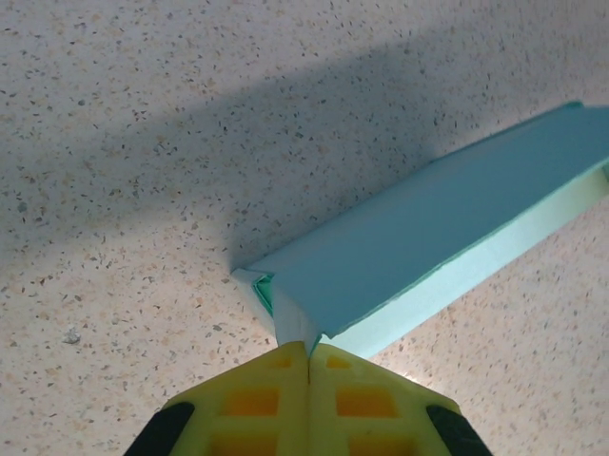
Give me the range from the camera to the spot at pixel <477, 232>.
Estimated at 11.2 cm.
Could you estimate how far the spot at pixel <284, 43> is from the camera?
The spot at pixel <284, 43> sits about 23.1 cm away.
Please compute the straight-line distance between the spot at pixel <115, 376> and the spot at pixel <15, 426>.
Best guess: 4.8 cm.
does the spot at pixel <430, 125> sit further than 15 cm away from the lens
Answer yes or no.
Yes
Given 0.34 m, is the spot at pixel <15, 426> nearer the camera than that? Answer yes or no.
Yes
